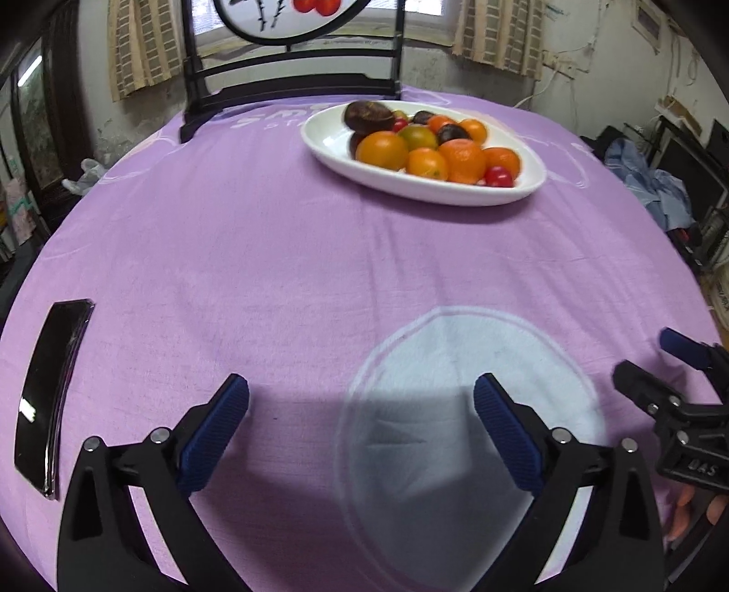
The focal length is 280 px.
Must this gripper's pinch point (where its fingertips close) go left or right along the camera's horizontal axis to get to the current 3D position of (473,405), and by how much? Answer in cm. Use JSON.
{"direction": "right", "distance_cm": 5.5}

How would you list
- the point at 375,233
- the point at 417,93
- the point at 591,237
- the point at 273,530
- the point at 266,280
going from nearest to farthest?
the point at 273,530, the point at 266,280, the point at 375,233, the point at 591,237, the point at 417,93

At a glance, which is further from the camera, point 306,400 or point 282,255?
point 282,255

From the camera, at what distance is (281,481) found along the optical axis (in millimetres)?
98

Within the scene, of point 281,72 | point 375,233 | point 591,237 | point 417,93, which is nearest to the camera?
point 375,233

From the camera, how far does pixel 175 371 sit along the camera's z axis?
12.3cm

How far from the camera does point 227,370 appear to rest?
0.417 feet

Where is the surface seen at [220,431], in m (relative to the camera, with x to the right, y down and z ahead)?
(-0.050, 0.047, 0.083)

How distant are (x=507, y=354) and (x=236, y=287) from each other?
161 mm

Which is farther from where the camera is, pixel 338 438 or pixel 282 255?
pixel 282 255

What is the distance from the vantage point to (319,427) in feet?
0.38

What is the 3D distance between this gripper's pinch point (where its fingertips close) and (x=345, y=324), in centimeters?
2.8

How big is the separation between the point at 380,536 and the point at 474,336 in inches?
4.38

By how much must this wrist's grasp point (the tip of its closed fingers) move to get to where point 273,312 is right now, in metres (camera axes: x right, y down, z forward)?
(-0.047, -0.028, 0.018)

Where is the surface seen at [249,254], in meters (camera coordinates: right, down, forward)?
(-0.073, -0.030, 0.173)

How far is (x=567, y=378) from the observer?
12.7cm

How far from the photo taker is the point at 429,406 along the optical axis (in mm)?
121

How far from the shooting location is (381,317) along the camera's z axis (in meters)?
0.15

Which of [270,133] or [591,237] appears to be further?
[270,133]

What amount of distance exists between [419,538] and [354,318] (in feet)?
0.37

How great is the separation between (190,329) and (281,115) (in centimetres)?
35.6

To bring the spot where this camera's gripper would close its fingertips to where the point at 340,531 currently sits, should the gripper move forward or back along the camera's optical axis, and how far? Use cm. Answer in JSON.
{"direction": "back", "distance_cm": 4.5}

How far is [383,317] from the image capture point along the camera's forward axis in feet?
0.49

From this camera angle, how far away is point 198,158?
26.6 centimetres

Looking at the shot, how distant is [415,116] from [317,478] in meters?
0.37

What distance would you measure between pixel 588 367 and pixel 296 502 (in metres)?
0.18

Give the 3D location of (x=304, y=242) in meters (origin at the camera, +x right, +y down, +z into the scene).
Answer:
(-0.037, -0.038, 0.181)
